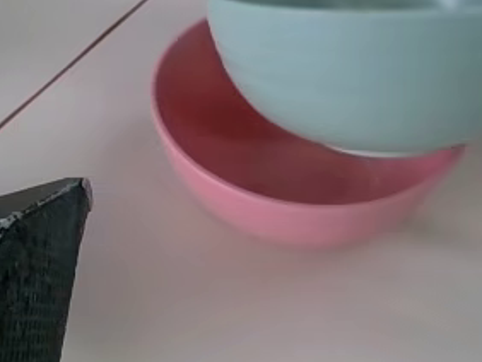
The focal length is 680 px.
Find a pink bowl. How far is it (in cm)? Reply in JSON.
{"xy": [330, 209], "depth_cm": 20.8}
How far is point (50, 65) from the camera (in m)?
0.327
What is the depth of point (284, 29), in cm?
17.9
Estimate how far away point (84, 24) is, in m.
0.354
